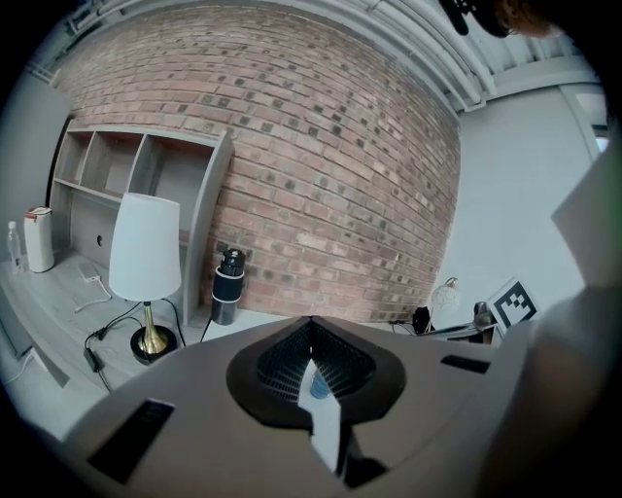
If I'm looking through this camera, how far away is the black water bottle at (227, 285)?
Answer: 0.390 m
